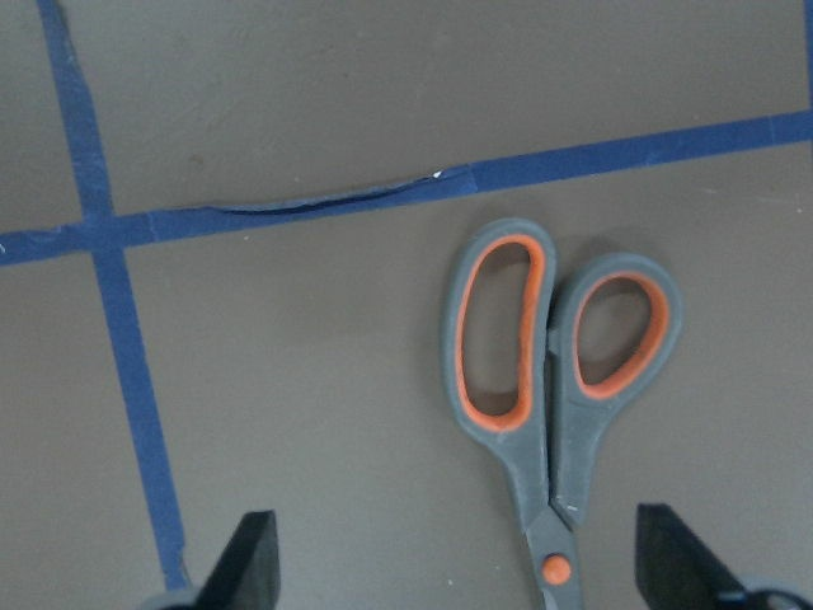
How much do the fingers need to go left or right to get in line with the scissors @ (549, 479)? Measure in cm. 3.6 centimetres right
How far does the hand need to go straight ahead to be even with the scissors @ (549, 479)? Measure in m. 0.042 metres
